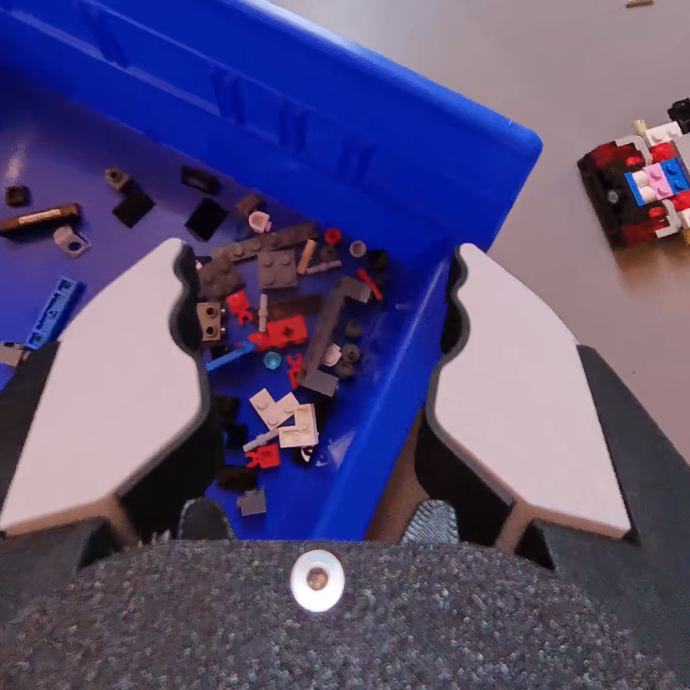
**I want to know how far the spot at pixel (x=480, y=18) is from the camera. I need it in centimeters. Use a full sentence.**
In camera coordinates, the spot at pixel (x=480, y=18) has a depth of 20.8 centimeters.

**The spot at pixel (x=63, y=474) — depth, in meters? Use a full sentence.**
The camera is separated from the spot at pixel (x=63, y=474) by 0.065 meters.

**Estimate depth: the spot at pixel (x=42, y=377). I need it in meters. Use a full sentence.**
From the viewpoint of this photo, the spot at pixel (x=42, y=377) is 0.077 meters away.

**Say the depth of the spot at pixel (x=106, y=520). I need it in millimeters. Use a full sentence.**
Looking through the camera, the spot at pixel (x=106, y=520) is about 62 millimeters away.

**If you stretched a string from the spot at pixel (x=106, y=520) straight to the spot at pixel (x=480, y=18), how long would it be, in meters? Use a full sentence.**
The real-world distance between the spot at pixel (x=106, y=520) and the spot at pixel (x=480, y=18) is approximately 0.263 meters.

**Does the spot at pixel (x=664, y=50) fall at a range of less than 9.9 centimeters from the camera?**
no

